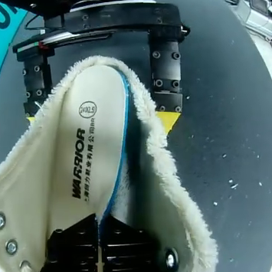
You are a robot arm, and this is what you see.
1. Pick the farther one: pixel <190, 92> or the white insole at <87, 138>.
pixel <190, 92>
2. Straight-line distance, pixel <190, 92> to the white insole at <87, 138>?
0.113 m
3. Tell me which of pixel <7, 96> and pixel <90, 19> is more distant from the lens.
pixel <7, 96>
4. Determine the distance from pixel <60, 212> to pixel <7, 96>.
0.183 m
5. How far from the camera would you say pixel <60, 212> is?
0.084 m
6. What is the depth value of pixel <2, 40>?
0.166 m
